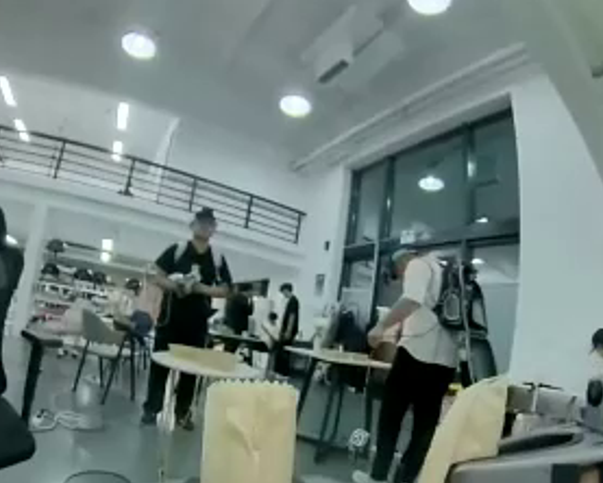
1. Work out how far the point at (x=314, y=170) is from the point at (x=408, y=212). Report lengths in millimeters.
2704 mm
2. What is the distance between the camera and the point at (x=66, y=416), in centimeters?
167.3 cm
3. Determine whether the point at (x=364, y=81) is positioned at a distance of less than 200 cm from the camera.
no
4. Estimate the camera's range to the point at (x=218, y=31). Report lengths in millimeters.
5181 mm
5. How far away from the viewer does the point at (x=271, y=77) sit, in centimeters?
608.8 cm
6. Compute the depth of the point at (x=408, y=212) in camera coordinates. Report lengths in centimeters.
562.5 cm
